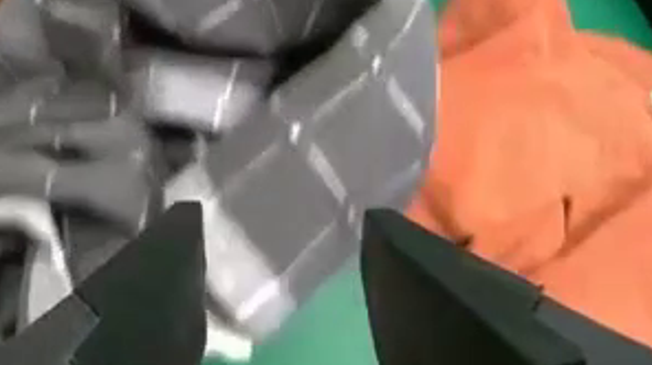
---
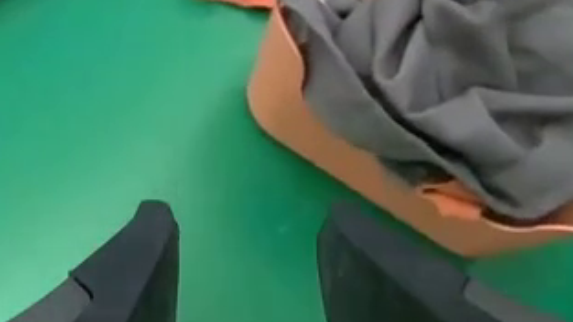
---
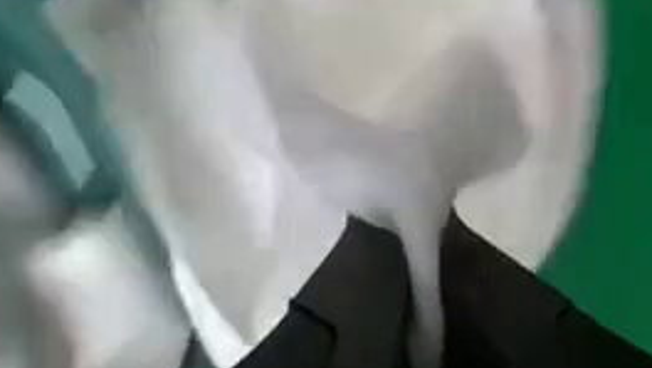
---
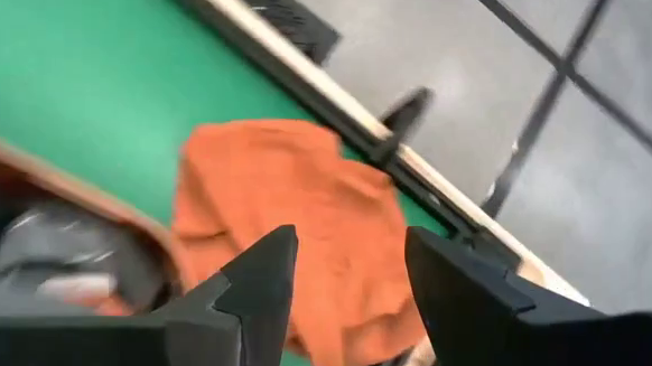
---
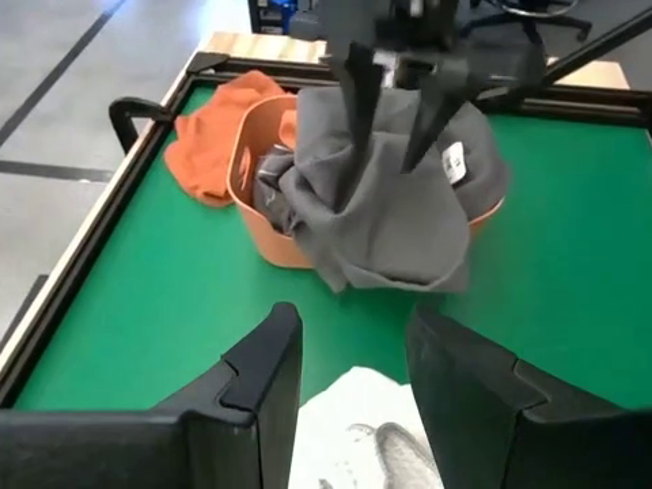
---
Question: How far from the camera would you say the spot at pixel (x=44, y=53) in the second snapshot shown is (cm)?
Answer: 45.3cm.

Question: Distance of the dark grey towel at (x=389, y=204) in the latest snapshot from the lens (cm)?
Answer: 41.3cm.

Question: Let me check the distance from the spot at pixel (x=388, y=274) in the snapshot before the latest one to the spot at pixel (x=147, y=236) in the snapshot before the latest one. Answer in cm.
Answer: 21.3cm.

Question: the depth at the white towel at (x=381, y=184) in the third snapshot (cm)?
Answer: 10.5cm.

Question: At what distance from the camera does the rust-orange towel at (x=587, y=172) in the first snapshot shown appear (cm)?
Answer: 38.5cm.

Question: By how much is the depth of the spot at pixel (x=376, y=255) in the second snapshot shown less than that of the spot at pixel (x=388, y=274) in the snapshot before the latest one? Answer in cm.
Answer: 26.1cm.

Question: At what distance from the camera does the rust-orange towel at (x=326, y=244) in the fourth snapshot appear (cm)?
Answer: 33.5cm.

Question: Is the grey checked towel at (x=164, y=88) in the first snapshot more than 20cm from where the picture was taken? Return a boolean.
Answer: True

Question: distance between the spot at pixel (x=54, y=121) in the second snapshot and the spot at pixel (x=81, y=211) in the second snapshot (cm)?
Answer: 7.6cm.

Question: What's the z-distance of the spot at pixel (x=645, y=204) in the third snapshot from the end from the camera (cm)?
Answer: 35.6cm.

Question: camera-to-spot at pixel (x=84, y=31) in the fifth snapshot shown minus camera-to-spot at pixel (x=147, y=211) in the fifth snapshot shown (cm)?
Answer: 205.6cm.

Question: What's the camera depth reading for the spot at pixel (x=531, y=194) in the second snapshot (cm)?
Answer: 43.2cm.

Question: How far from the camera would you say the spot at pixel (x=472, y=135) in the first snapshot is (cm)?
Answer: 37.1cm.

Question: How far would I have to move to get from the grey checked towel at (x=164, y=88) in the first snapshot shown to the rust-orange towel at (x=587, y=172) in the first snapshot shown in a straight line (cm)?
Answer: 22.8cm.

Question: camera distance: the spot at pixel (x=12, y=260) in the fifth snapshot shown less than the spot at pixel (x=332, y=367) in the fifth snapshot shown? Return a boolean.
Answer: False

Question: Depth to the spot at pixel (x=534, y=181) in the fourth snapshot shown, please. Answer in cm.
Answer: 149.3cm.

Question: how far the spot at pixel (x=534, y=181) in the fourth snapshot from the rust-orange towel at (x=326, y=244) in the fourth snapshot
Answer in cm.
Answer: 144.0cm.

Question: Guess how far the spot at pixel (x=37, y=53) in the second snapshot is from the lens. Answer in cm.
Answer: 45.0cm.

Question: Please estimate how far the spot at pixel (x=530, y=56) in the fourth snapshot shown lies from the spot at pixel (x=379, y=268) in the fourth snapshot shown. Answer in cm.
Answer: 166.3cm.

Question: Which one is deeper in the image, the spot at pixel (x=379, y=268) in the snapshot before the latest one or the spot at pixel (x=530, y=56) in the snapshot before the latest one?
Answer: The spot at pixel (x=530, y=56) in the snapshot before the latest one.

